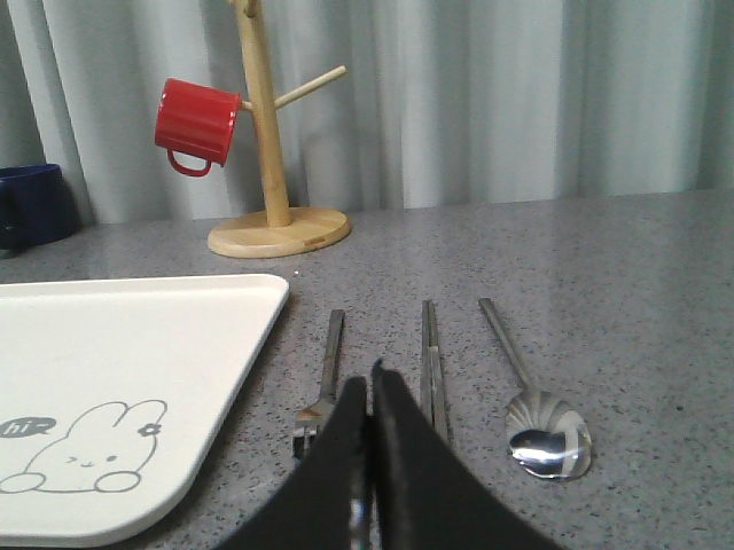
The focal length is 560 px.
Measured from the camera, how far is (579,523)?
0.717 feet

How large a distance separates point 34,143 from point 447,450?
775mm

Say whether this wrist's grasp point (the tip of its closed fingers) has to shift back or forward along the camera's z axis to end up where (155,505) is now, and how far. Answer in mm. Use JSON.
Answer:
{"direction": "forward", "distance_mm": 106}

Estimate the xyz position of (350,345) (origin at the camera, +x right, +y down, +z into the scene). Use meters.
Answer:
(-0.008, 0.054, 0.365)

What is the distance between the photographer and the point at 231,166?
0.675 metres

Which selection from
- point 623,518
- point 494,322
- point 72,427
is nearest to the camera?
point 623,518

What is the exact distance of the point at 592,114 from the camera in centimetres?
64.4

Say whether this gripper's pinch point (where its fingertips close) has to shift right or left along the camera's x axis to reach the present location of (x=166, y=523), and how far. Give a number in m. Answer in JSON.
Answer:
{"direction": "left", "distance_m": 0.084}

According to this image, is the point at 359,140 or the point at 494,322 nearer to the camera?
the point at 494,322

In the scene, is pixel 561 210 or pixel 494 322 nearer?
pixel 494 322

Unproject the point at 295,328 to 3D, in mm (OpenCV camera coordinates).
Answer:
(-48, 46, 394)

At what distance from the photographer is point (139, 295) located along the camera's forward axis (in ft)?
1.518

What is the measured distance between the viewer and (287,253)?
0.541m

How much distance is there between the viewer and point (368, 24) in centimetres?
62.2

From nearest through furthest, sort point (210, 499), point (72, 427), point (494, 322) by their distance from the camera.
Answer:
point (210, 499)
point (72, 427)
point (494, 322)

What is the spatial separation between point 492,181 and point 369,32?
8.64 inches

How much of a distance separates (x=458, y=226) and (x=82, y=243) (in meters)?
0.411

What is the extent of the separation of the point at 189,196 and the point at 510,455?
55.0cm

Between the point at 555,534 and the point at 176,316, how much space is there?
0.304m

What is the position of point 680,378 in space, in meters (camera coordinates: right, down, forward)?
(0.169, 0.062, 0.303)

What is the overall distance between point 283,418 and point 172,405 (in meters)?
0.066

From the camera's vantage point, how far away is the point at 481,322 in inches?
15.00

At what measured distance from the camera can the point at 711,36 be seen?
0.593m

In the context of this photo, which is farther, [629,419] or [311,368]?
[311,368]

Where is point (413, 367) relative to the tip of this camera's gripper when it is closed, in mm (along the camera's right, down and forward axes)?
(27, 30, 217)

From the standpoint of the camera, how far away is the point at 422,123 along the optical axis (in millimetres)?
639

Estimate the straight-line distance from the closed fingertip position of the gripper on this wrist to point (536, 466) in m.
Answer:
0.157
